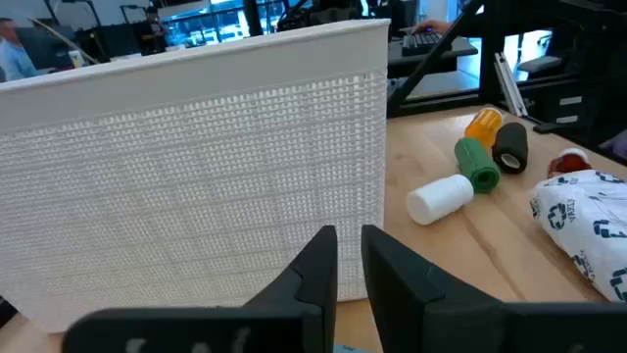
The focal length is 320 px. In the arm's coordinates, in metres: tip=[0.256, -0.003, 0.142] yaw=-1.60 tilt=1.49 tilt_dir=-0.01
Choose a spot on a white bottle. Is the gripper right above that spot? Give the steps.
White bottle: pixel (434, 200)
Going straight down, the gripper lands: below the picture
Error right in the picture ≈ 0.100 m
Error up in the picture ≈ 0.211 m
Picture right, in the arm's axes = (cos(yaw), sin(yaw)) = (cos(-1.60), sin(-1.60)) = (-0.029, -1.000)
Picture up, in the arm's axes = (-sin(yaw), cos(yaw)) = (1.000, -0.029)
Move = error right × picture right + error up × picture up = 0.100 × (-0.029, -1.000) + 0.211 × (1.000, -0.029) = (0.208, -0.106) m
Goal = tip + move = (0.256, -0.003) + (0.208, -0.106) = (0.464, -0.109) m
Distance to move = √(0.208² + (-0.106)²) = 0.233 m
Lined up (within 0.02 m)? 0.233 ≥ 0.02, so no
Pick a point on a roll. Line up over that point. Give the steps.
Roll: pixel (477, 167)
Going straight down, the gripper lands: below the picture
Error right in the picture ≈ 0.170 m
Error up in the picture ≈ 0.265 m
Picture right, in the arm's axes = (cos(yaw), sin(yaw)) = (cos(-1.60), sin(-1.60)) = (-0.029, -1.000)
Picture up, in the arm's axes = (-sin(yaw), cos(yaw)) = (1.000, -0.029)
Move = error right × picture right + error up × picture up = 0.170 × (-0.029, -1.000) + 0.265 × (1.000, -0.029) = (0.260, -0.178) m
Goal = tip + move = (0.256, -0.003) + (0.260, -0.178) = (0.516, -0.181) m
Distance to move = √(0.260² + (-0.178)²) = 0.315 m
Lined up already (within 0.02 m)? 0.315 ≥ 0.02, so no
